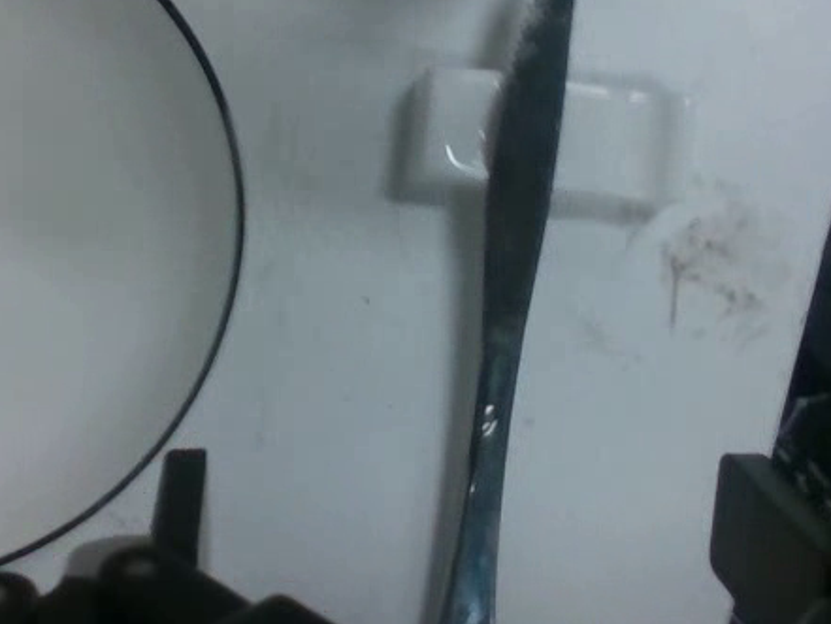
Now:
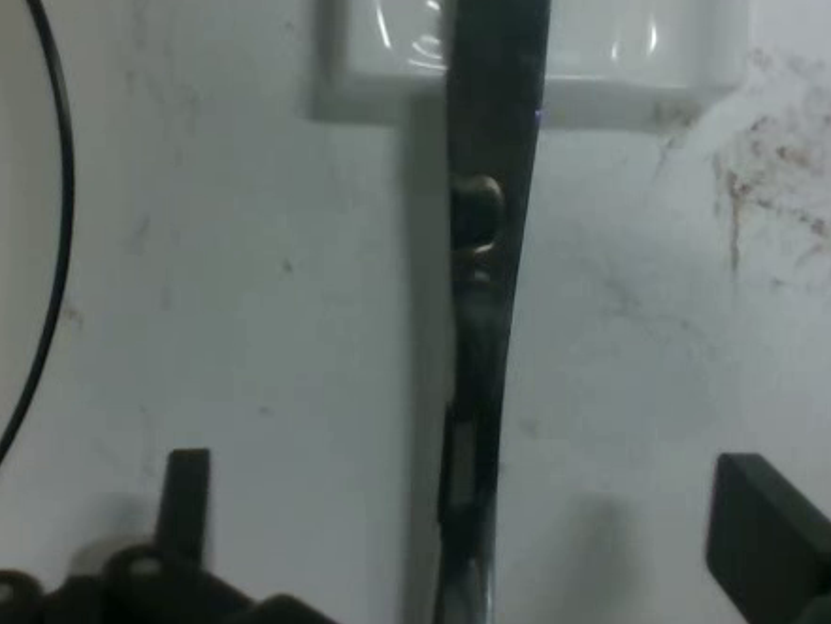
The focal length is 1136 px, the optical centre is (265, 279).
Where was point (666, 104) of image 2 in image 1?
[632, 206]
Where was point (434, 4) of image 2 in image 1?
[482, 133]
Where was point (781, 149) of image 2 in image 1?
[708, 242]
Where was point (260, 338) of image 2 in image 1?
[347, 350]
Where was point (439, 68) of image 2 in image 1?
[483, 174]
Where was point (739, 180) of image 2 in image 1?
[679, 261]
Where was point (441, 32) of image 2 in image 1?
[486, 151]
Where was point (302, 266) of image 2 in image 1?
[378, 302]
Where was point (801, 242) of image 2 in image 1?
[719, 306]
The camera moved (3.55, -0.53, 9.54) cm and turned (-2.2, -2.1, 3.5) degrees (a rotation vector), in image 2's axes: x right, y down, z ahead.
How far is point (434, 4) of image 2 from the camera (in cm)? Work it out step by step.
In image 1: (482, 133)
Lens distortion: small
Without the rotation = (482, 133) rotated by (2.2, 2.1, -3.5) degrees = (516, 73)
Parallax in x = 516 - 434 = 82 px
Pixels from centre = 516 - 265 = 251 px
Depth = (focal length · move right - pixels from centre · move ahead) / parallax = (1136 · 3.55 - 251 · 9.54) / 82 = (4032.8 - 2394.54) / 82 = 1638.26 / 82 = 20.0 cm
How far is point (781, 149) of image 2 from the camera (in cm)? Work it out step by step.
In image 1: (708, 242)
Lens distortion: small
Without the rotation = (708, 242) rotated by (2.2, 2.1, -3.5) degrees = (753, 169)
Parallax in x = 753 - 781 = -28 px
Pixels from centre = 753 - 265 = 488 px
Depth = (focal length · move right - pixels from centre · move ahead) / parallax = (1136 · 3.55 - 488 · 9.54) / (-28) = (4032.8 - 4655.52) / (-28) = -622.72 / (-28) = 22.2 cm
